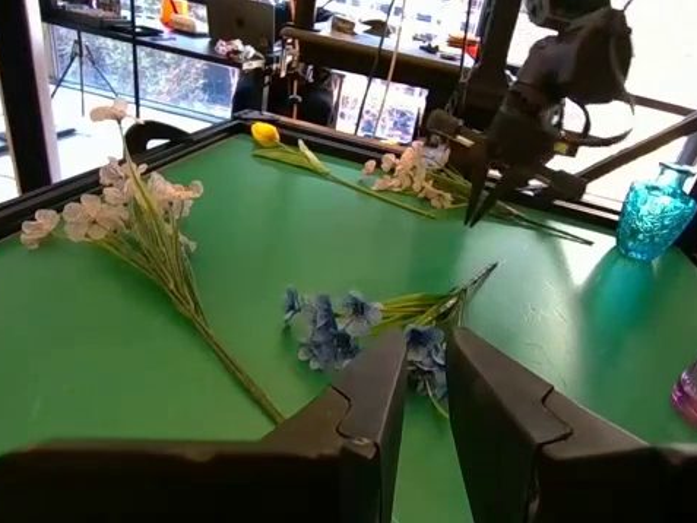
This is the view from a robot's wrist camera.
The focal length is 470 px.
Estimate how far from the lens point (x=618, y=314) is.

50.4 cm

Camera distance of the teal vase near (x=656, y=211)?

60.5 cm

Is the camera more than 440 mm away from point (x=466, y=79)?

Yes

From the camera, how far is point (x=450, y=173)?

69.8 cm

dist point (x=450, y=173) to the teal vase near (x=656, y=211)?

28.5 cm

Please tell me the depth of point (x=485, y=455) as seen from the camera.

7.4 cm

